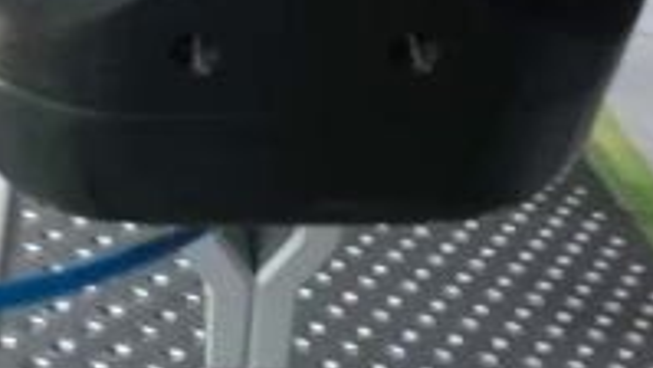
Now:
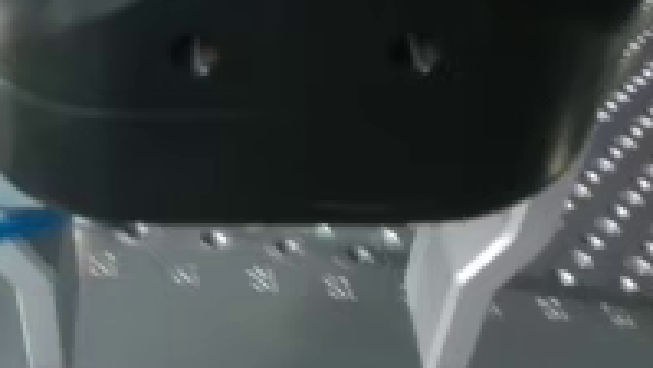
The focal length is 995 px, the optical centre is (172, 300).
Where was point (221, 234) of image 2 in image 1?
out of view
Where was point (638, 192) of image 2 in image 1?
[499, 353]
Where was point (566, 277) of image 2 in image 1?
out of view
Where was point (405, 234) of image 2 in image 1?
out of view
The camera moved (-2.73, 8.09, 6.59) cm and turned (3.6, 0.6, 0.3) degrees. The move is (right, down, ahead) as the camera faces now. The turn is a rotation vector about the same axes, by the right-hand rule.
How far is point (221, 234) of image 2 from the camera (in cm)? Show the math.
Same point in image 1: out of view, so can't triangulate
Estimated depth ≈ 25.3 cm
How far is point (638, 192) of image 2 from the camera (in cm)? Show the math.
Same point in image 1: (499, 353)
Lens distortion: small
Corrected for the turn = (499, 353) rotated by (-3.6, -0.6, -0.3) degrees = (490, 414)
Parallax in y = 414 - 192 = 222 px
Pixels from centre = 414 - 300 = 114 px
Depth = (focal length · move down - pixels from centre · move ahead) / parallax = (995 · 8.09 - 114 · 6.59) / 222 = (8049.55 - 751.26) / 222 = 7298.29 / 222 = 32.9 cm
